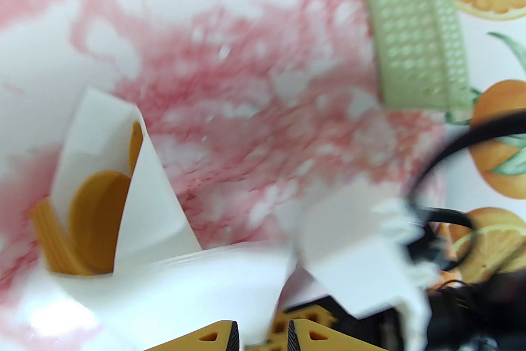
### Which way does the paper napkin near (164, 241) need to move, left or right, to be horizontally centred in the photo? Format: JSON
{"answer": "right"}

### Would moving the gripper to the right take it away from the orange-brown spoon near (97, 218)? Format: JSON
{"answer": true}

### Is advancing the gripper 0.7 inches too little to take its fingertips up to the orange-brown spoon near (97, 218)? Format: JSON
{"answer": true}

